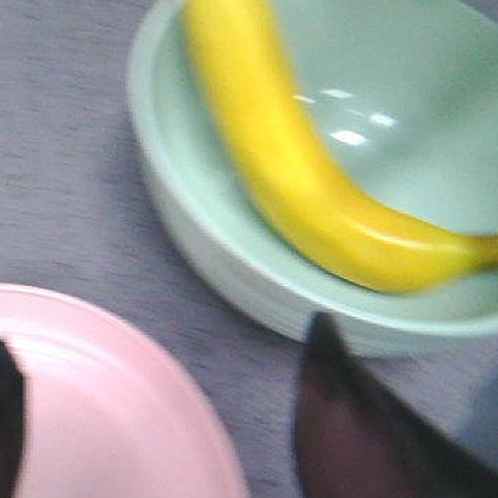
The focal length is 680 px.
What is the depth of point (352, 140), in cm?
37.1
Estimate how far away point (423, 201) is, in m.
0.350
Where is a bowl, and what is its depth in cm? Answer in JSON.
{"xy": [452, 144], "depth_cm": 34.7}
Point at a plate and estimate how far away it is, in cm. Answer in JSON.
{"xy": [131, 465], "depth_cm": 27.7}
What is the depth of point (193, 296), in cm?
32.6
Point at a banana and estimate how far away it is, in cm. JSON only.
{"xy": [286, 144], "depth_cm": 29.7}
